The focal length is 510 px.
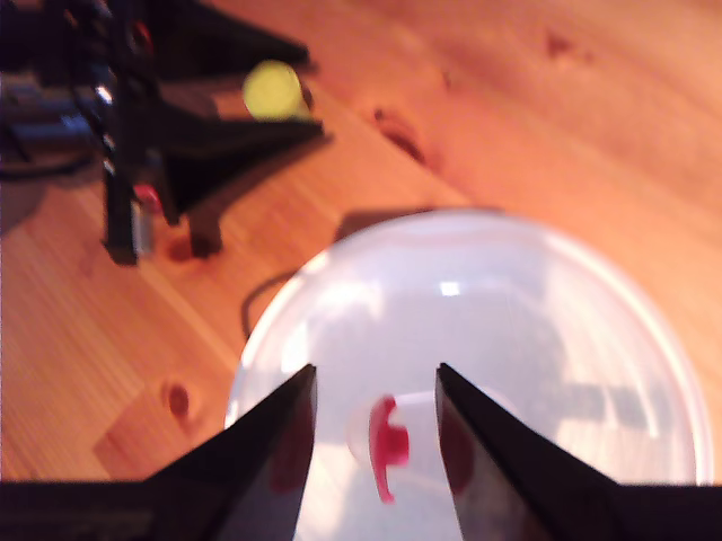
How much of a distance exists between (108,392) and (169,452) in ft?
0.170

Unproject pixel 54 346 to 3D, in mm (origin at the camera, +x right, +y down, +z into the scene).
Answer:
(-184, 45, 304)

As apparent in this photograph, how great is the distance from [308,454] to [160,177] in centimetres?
14.0

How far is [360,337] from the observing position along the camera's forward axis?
9.77 inches

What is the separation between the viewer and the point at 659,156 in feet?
0.775

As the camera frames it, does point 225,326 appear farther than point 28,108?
Yes

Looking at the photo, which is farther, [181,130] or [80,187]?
[80,187]

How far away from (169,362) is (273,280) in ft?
0.241

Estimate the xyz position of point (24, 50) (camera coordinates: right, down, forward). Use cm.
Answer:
(-13.9, -8.9, 20.7)

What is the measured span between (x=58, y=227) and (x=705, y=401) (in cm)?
35.9

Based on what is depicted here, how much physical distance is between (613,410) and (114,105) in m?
0.238

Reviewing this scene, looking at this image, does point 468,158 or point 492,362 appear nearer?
point 492,362

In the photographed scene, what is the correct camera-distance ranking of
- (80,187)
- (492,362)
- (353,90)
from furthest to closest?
1. (80,187)
2. (353,90)
3. (492,362)

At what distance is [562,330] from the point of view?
22.1 centimetres

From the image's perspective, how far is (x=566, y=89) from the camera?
10.01 inches

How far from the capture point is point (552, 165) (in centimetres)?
24.8

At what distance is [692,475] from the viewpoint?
19.5 cm

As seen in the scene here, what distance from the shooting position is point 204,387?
272mm

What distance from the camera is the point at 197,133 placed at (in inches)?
8.56

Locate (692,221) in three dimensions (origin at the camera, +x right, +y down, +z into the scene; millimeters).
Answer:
(142, -22, 227)

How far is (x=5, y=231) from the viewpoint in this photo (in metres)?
0.333

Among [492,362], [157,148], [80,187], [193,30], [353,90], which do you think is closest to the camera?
[157,148]

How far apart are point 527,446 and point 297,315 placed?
176 millimetres
